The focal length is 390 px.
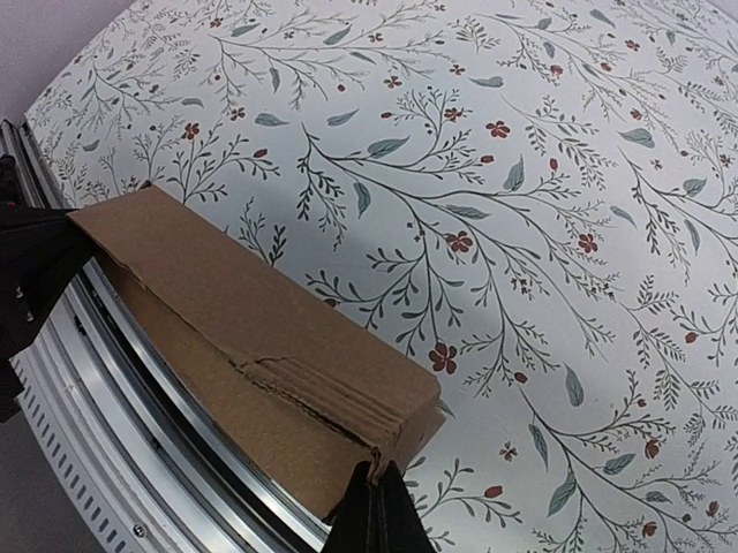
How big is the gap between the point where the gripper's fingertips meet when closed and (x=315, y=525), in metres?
0.173

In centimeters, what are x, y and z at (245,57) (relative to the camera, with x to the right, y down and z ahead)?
(-12.1, -20.9, 32.6)

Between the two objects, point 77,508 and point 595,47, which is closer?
point 77,508

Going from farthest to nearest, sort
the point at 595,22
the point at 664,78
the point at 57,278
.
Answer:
the point at 595,22, the point at 664,78, the point at 57,278

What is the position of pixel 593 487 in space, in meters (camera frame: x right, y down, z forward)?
(0.136, 0.131, 0.189)

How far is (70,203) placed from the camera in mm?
308

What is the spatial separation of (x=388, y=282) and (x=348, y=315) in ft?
0.103

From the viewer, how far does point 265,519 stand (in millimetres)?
221

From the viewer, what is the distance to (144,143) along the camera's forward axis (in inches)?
12.28

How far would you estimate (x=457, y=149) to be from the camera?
265mm

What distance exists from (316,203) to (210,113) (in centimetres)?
14.7

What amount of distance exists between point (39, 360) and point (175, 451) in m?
0.172

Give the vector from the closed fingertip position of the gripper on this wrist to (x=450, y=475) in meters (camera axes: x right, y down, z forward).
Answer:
(0.045, 0.065, 0.112)

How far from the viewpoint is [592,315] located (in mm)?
220

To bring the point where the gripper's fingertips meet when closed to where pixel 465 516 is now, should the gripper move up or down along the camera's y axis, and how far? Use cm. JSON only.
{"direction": "down", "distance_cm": 9.0}

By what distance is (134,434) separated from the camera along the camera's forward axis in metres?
0.234

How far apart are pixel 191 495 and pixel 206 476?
0.019 m

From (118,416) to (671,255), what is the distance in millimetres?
420

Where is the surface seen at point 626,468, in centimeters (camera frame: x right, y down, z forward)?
(16.0, 12.2, 18.8)

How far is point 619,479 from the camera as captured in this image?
0.187 meters

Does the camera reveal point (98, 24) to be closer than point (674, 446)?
No

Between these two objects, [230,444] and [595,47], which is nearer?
[230,444]

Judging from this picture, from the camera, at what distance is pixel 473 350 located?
0.225 metres

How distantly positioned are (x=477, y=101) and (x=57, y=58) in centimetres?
59.5

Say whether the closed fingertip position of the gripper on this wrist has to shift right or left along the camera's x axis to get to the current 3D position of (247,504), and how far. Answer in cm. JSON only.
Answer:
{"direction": "left", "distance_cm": 8.4}

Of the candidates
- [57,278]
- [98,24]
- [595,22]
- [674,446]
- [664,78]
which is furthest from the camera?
[98,24]

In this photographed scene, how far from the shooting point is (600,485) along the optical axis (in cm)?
18.8
